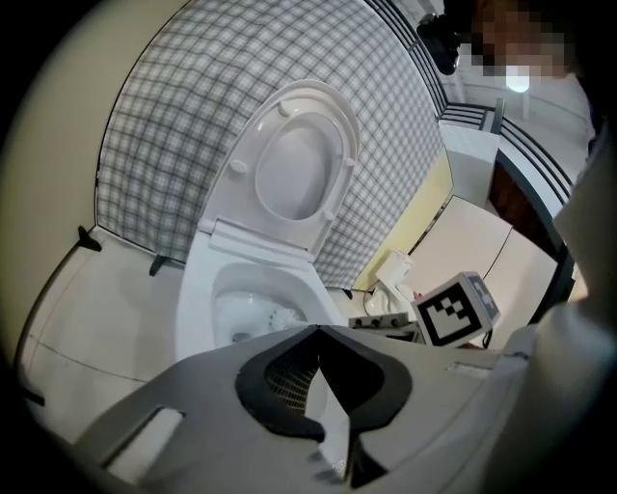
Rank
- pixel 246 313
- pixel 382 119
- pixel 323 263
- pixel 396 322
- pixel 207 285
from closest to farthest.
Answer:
pixel 396 322 < pixel 207 285 < pixel 246 313 < pixel 382 119 < pixel 323 263

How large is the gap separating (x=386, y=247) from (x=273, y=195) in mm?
1198

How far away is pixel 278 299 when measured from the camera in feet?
1.467

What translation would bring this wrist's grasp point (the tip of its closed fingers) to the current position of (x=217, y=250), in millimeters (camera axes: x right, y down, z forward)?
(-224, -48, 193)

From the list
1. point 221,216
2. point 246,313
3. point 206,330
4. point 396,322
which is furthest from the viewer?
point 246,313

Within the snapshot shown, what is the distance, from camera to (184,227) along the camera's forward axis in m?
0.533

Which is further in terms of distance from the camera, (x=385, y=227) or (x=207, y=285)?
(x=385, y=227)

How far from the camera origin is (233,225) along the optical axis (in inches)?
14.01

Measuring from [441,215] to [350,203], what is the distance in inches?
60.66

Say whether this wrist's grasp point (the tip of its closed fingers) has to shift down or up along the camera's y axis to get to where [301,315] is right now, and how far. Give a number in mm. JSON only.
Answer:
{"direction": "down", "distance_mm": 146}

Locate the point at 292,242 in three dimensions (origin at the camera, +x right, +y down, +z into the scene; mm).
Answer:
(-61, -17, 469)

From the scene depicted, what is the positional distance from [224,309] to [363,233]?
96.8 centimetres

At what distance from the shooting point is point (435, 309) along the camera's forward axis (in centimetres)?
11.7

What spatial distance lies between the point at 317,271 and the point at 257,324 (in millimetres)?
669

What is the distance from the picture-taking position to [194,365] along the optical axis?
0.154 feet

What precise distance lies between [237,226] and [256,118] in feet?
0.892

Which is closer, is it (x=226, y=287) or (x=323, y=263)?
(x=226, y=287)

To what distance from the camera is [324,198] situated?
449 millimetres

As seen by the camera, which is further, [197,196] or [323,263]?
[323,263]

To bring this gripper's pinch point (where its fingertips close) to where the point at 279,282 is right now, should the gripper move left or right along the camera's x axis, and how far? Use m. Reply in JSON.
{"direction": "left", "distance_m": 0.102}

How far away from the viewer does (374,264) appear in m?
1.349

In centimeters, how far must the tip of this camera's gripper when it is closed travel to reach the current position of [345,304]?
125.3

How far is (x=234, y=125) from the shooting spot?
417 mm

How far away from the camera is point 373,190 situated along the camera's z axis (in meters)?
0.855

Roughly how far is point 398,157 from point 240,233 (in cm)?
103.1

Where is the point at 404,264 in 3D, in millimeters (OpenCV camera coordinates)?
(812, 147, 1150)

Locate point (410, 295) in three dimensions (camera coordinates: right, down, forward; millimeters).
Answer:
(812, 393, 1039)
